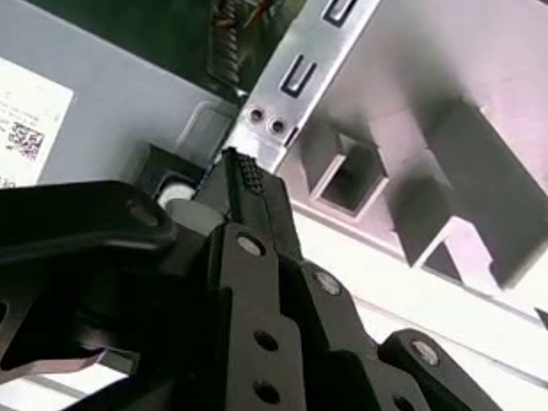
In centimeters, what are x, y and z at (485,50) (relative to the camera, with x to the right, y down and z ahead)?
(10.3, -7.6, 36.6)

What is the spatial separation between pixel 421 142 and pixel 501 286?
0.448 feet

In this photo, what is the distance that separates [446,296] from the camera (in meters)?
0.447

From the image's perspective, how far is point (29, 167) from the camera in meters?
0.216

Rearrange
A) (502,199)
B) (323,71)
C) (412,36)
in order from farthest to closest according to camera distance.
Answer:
(412,36) > (502,199) > (323,71)

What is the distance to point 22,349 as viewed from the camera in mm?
101

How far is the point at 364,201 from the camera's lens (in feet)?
1.187

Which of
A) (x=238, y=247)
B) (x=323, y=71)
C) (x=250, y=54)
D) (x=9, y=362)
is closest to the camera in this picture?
(x=9, y=362)

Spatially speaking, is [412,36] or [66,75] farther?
[412,36]

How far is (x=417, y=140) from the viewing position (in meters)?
0.388

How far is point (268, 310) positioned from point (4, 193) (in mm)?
44

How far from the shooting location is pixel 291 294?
0.127 meters

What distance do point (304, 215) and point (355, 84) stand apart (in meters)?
0.082

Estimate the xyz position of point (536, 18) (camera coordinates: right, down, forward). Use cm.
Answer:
(12.6, -9.0, 36.0)

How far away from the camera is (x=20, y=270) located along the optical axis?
93mm

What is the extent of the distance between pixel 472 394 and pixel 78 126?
14.1 centimetres

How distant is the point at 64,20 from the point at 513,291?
7.19 inches

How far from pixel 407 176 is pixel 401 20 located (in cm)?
8.6

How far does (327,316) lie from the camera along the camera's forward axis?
0.388 feet

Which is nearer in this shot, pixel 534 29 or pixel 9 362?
pixel 9 362

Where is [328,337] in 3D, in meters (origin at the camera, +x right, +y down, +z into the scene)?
(0.008, 0.021, 0.112)

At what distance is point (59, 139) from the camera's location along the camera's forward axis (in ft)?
0.695

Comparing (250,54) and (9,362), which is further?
(250,54)
